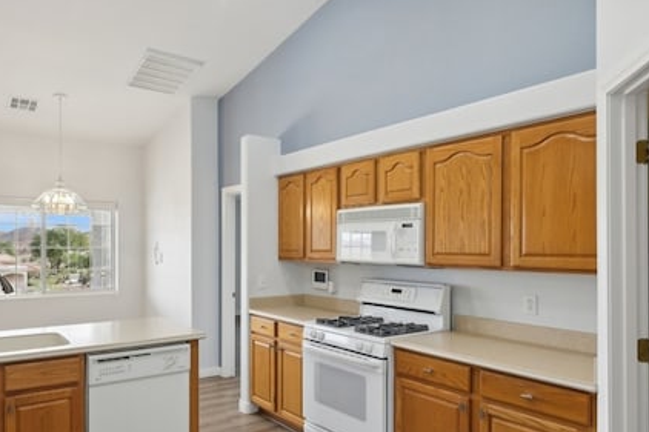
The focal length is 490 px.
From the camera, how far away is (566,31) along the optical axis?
2900 millimetres

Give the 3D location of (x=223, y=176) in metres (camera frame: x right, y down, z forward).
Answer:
(-1.12, -0.44, 5.39)

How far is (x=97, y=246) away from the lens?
20.5ft

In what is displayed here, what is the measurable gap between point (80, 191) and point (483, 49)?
4.94m

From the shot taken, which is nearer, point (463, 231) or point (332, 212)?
point (463, 231)

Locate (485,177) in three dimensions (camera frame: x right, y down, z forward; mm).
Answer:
(864, -202, 2867)

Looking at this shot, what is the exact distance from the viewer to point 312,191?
405cm

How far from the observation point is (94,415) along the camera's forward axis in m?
2.45

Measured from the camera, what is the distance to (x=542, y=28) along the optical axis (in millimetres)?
3010

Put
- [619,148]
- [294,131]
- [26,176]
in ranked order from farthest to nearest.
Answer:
[26,176], [294,131], [619,148]

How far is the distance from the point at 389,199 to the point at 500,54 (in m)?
1.07

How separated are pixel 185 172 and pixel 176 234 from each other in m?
0.73

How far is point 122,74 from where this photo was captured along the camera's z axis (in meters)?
4.55

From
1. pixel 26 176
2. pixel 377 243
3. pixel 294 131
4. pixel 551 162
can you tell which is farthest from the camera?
pixel 26 176

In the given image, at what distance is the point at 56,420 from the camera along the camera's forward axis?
2323 millimetres

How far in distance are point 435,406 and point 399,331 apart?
0.59 m

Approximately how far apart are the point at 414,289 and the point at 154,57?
3.04 metres

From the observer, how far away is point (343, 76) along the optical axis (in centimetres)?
424

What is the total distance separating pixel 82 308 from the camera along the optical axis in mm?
5952

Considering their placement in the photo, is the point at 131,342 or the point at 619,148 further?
the point at 131,342

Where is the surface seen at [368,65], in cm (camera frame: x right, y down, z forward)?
(32, -117, 404)

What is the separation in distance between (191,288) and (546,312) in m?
3.47

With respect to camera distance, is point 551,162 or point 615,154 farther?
point 551,162
